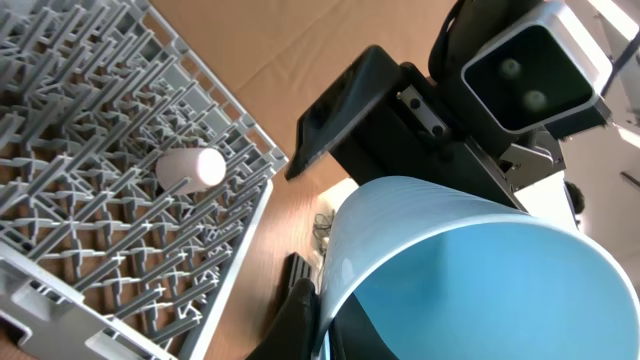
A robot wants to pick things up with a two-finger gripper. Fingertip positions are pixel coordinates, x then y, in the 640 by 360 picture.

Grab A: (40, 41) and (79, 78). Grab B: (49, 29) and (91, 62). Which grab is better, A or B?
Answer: A

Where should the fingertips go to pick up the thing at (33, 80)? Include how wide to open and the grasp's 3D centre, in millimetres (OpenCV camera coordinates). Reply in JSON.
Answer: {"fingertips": [[30, 50], [85, 74]], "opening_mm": 62, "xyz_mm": [-354, -158, 433]}

